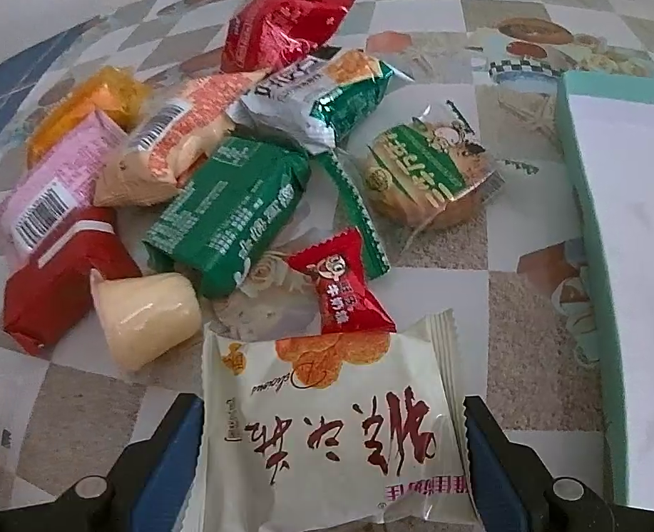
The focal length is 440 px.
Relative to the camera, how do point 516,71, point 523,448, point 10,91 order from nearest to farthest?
point 523,448 → point 516,71 → point 10,91

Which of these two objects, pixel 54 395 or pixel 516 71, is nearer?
pixel 54 395

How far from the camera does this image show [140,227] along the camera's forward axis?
216 mm

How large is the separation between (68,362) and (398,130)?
0.19 m

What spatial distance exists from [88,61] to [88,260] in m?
0.33

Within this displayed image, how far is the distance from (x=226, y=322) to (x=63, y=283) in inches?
3.18

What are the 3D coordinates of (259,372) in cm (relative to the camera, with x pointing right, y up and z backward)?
(-1.8, -2.9, -11.5)

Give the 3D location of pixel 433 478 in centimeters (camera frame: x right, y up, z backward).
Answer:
(2.6, -5.1, -9.5)

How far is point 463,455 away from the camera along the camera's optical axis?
98 millimetres

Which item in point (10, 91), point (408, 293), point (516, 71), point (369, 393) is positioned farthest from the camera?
point (10, 91)

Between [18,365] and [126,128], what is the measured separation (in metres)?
0.16

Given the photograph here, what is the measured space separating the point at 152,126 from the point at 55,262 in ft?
0.26

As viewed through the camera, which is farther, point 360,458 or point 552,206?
point 552,206

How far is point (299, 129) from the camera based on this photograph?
0.19m

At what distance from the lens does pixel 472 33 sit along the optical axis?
25.0 centimetres

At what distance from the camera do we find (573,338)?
0.14 meters

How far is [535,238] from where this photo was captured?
0.16 m

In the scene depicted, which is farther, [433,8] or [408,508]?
[433,8]

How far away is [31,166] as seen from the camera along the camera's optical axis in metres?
0.23

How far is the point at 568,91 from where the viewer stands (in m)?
0.18

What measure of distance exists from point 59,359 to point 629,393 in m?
0.24

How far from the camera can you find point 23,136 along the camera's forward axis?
326 millimetres

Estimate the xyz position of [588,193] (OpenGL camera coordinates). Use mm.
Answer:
(93, 27, -135)
